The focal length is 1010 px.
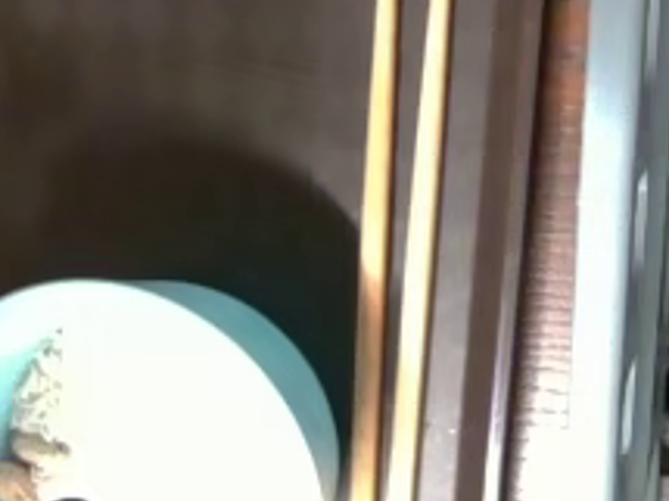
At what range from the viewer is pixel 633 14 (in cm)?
16.2

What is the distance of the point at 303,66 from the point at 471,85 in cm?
4.8

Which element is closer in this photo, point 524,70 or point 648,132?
point 648,132

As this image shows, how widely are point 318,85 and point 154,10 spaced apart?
0.053m

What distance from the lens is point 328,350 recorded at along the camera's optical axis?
0.299m

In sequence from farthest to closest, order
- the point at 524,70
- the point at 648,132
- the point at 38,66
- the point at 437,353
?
1. the point at 38,66
2. the point at 437,353
3. the point at 524,70
4. the point at 648,132

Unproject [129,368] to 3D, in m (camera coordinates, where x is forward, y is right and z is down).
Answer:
(0.308, -0.058, 0.034)

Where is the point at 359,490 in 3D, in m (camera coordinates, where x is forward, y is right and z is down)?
(0.302, 0.009, 0.070)

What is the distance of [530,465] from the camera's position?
0.934 ft

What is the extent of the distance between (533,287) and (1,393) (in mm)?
160

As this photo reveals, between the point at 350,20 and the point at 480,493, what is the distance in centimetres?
13.9

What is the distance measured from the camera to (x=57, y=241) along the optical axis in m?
0.323

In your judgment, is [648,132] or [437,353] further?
[437,353]

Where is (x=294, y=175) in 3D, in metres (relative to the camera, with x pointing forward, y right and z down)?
(0.293, -0.010, -0.021)

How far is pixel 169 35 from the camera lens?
11.71 inches

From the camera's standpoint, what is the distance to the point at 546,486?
284 millimetres

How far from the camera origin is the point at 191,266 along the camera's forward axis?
0.309m

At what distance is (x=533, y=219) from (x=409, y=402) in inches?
2.55

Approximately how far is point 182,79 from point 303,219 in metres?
0.053

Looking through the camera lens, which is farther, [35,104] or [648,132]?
[35,104]

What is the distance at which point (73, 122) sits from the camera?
1.029ft

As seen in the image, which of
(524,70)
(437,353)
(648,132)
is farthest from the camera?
(437,353)

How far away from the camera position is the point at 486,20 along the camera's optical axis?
0.866ft
